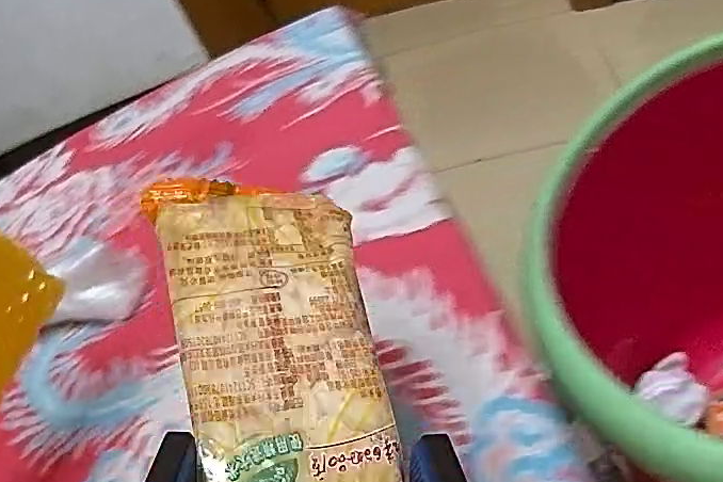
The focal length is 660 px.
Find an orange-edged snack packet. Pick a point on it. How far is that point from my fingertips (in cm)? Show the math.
Where the fingertips would meet: at (318, 463), depth ≈ 12.9 cm
Orange-edged snack packet: at (280, 373), depth ≈ 12.4 cm
Ahead = object depth − fingertip depth = 12.4 − 12.9 = -0.5 cm
Right of the fingertips ≈ -0.7 cm
Down from the fingertips ≈ -1.9 cm
Total distance = √(ahead² + right² + down²) = √((-0.5)² + (-0.7)² + (-1.9)²) = 2.1 cm
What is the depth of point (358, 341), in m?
0.132
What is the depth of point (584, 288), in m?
0.316
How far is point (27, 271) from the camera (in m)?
0.208
